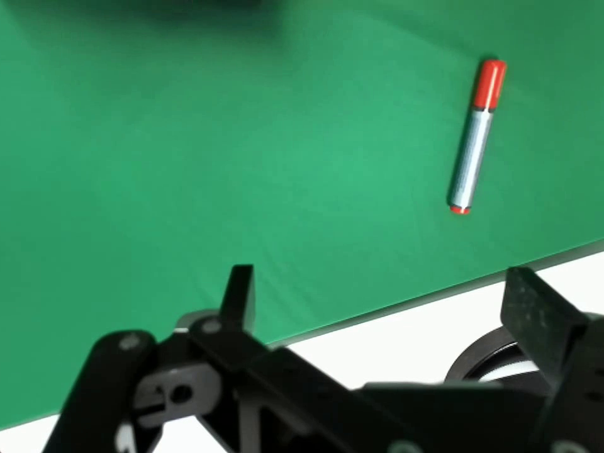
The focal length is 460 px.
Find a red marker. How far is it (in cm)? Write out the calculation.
Location: (475, 145)
Endpoints: (457, 213), (494, 58)
Span in the image = √((494 - 457)² + (213 - 58)²) = 159 px
True span ≈ 13.2 cm
Depth = focal length · true span / span in the image = 460 · 13.2 / 159 = 38.2 cm
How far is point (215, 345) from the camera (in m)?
0.108
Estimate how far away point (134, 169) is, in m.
0.396
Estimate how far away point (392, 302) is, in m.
0.471
